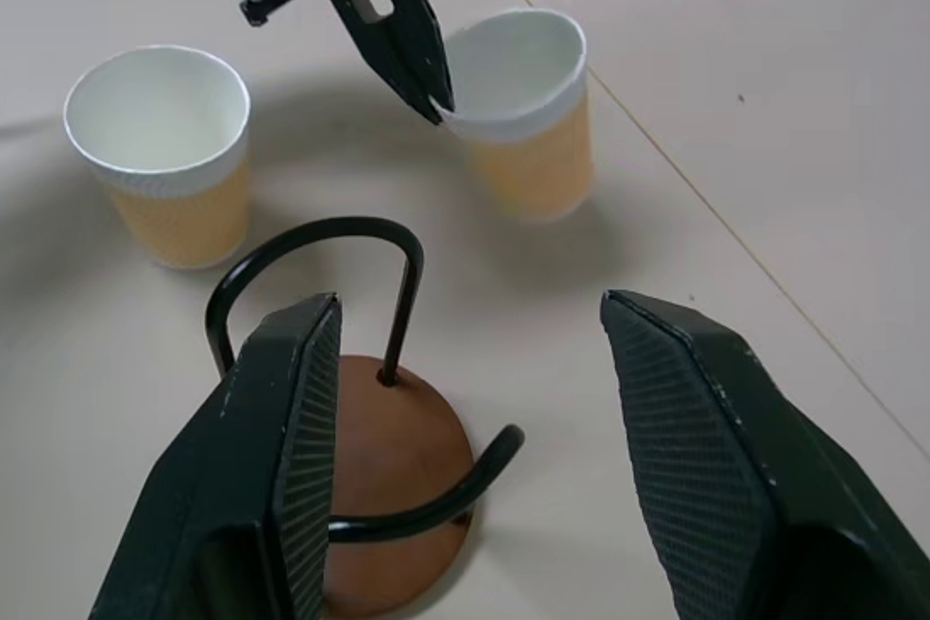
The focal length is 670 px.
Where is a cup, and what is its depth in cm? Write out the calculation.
Pixel: (156, 117)
Edges: (120, 54), (242, 240)
Apparent size = √((242 − 120)² + (240 − 54)²) = 222 px
Actual size ≈ 9.9 cm
Depth = focal length × actual size ÷ apparent size = 670 × 9.9 ÷ 222 = 29.9 cm
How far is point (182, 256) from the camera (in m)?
0.314
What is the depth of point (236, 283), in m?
0.188
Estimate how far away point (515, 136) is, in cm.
29.1
